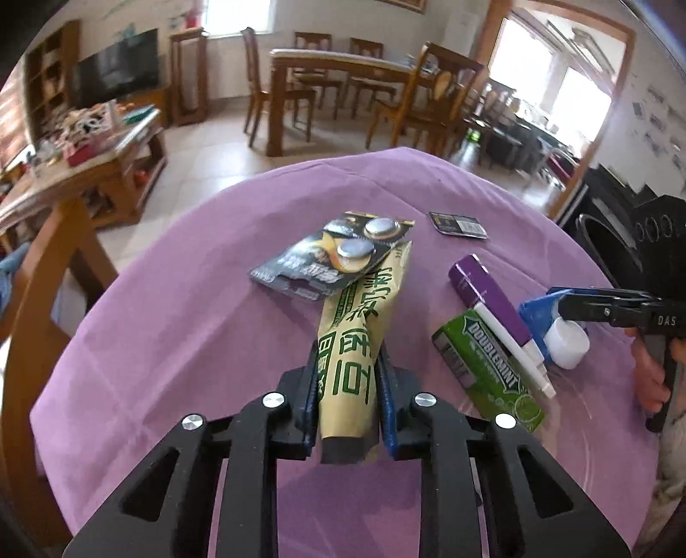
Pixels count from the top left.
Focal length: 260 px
Depth reading at the purple-clothed round table at 171,326? (Unit: centimetres)
11.2 cm

which is deeper pixel 299,86 or pixel 323,227
pixel 299,86

Need to know if pixel 543,423 is further from the camera than pixel 294,86. True or false?
false

What's the z-distance of pixel 551,417 from the camera? (Unit: centimetres)
11.7 cm

